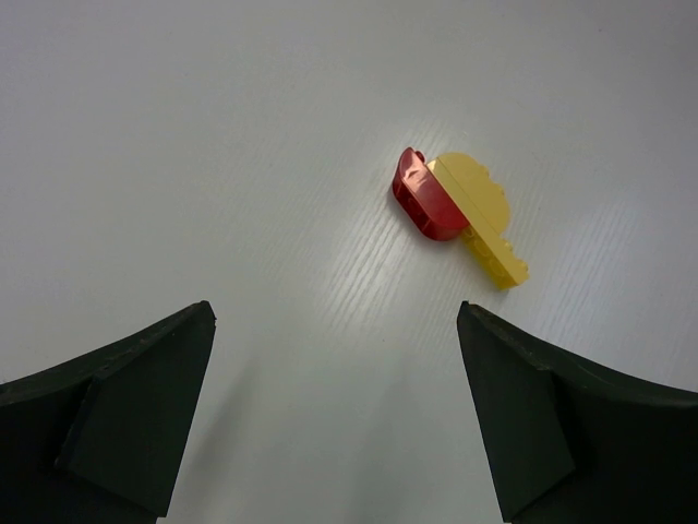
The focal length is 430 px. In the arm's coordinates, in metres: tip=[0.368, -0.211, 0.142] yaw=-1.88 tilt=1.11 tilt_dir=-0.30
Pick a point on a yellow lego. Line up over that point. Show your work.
Yellow lego: pixel (478, 197)
Going straight down, the gripper lands at: (346, 340)
Gap right in the image ≈ 0.085 m
Gap up in the image ≈ 0.087 m
Image right, in the arm's axes = (cos(yaw), sin(yaw)) = (cos(-1.88), sin(-1.88)) = (-0.304, -0.953)
Image up, in the arm's axes = (-sin(yaw), cos(yaw)) = (0.953, -0.304)
Move = gap right × image right + gap up × image up = 0.085 × (-0.304, -0.953) + 0.087 × (0.953, -0.304) = (0.057, -0.107) m
New position = tip + move = (0.368, -0.211) + (0.057, -0.107) = (0.425, -0.318) m
Distance to move = √(0.057² + (-0.107)²) = 0.121 m
Lined up before the move (within 0.02 m)? 0.121 ≥ 0.02, so no
